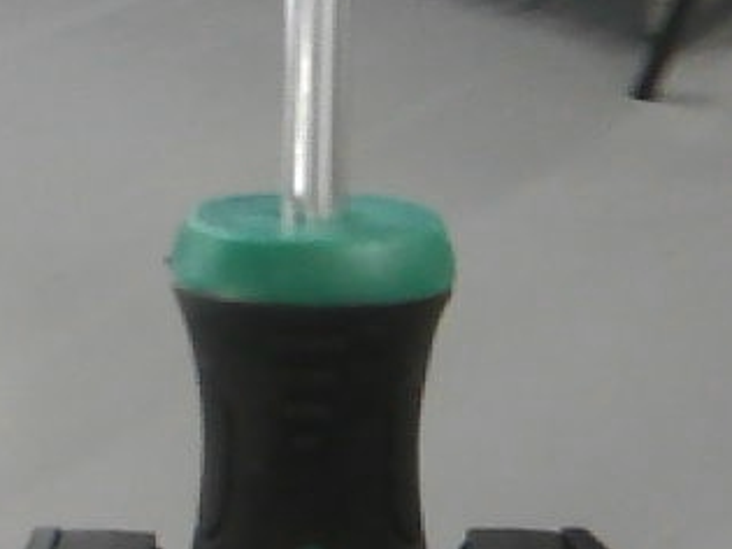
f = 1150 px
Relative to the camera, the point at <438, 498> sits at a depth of 156.4cm.
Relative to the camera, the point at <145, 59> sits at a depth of 275.2cm.
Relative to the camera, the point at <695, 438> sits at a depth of 162.8cm.
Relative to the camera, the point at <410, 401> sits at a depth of 10.0cm.
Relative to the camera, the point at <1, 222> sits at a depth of 222.1cm.
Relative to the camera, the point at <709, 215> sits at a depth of 205.6cm.
